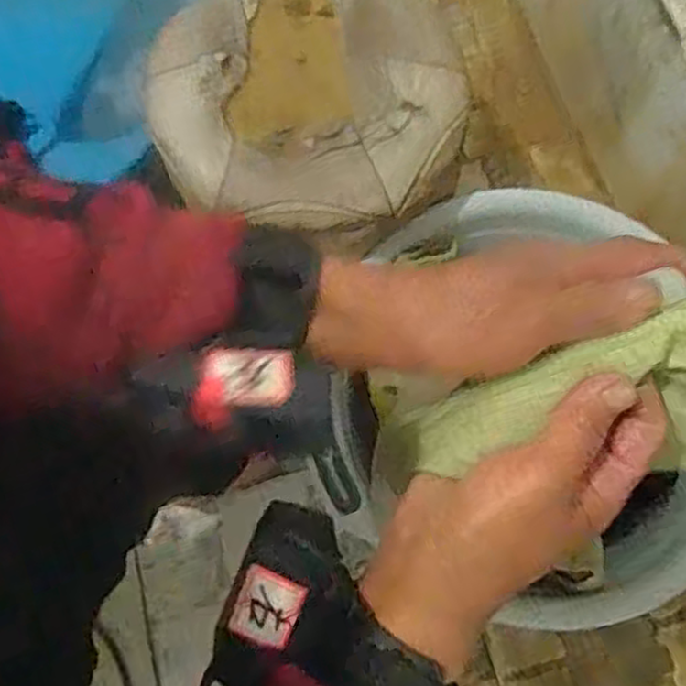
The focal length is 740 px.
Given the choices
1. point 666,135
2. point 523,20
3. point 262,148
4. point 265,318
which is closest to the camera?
point 265,318

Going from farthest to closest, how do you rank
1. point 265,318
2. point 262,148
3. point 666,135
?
point 666,135, point 262,148, point 265,318

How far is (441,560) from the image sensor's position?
275 mm

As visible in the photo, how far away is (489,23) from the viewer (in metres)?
0.929

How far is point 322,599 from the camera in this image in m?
0.288

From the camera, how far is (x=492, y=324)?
271 millimetres

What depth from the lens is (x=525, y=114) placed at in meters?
0.896

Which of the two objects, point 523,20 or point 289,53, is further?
point 523,20

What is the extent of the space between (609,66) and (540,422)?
2.011 ft

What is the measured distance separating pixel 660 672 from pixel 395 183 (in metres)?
0.529

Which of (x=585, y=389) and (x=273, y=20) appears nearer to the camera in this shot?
(x=585, y=389)

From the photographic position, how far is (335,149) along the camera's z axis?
60.1 centimetres

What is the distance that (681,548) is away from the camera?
607 mm

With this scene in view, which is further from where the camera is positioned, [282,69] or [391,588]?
[282,69]

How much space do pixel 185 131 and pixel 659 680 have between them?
2.188 ft

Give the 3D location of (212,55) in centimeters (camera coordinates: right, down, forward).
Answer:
(-11.2, -24.9, 62.2)

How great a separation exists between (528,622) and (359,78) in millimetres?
468

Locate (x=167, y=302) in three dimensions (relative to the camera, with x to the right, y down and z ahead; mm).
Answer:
(-62, -15, 260)

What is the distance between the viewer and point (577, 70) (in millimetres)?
827

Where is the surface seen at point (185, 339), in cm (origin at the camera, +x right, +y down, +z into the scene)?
(-5.6, -0.2, 26.1)

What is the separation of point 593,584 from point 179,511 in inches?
15.36

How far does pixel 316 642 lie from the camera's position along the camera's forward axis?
28.7cm

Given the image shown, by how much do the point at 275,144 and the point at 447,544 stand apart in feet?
1.357
